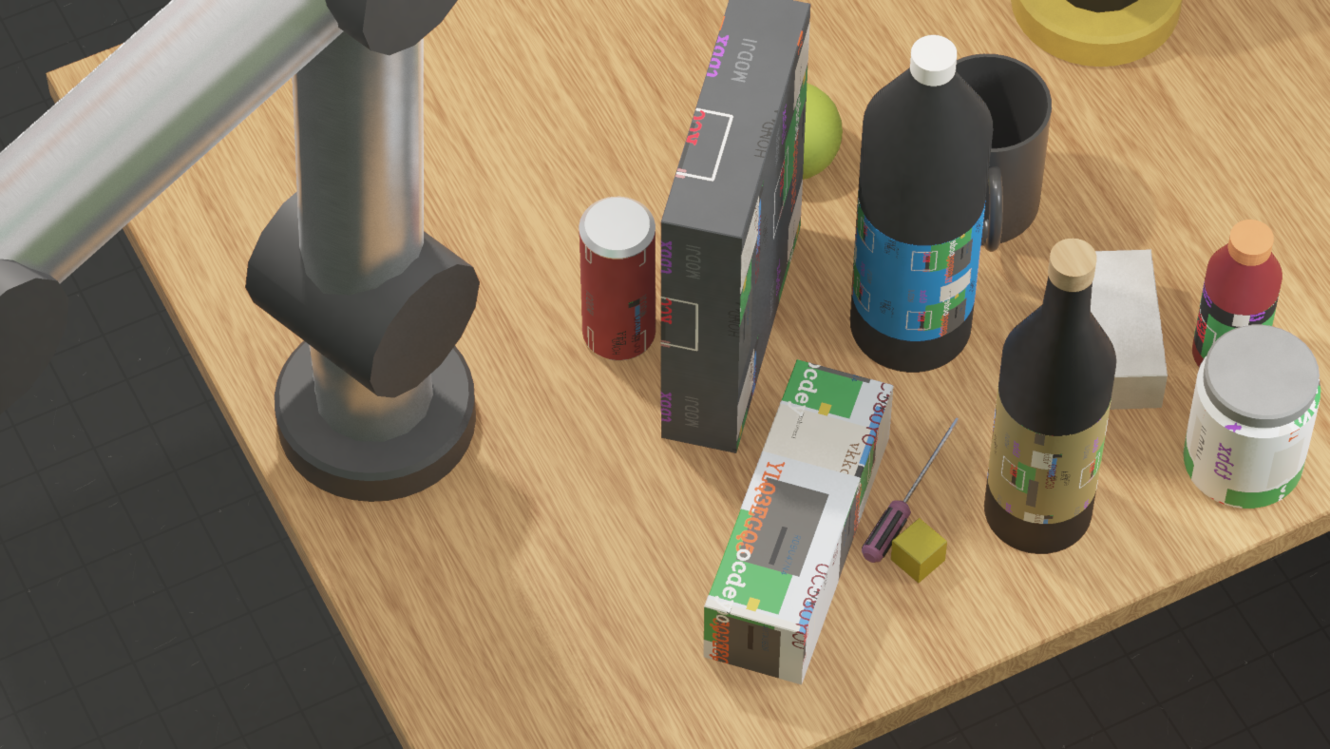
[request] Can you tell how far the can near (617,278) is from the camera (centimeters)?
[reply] 286cm
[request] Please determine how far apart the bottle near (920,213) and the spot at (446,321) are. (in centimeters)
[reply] 33cm
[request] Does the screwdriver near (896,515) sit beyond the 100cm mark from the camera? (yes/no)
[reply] Yes
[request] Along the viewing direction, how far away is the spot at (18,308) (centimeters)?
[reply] 245cm
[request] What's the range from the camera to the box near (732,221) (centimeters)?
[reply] 269cm
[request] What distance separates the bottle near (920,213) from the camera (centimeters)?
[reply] 278cm
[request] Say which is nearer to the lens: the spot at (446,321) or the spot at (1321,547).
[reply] The spot at (446,321)
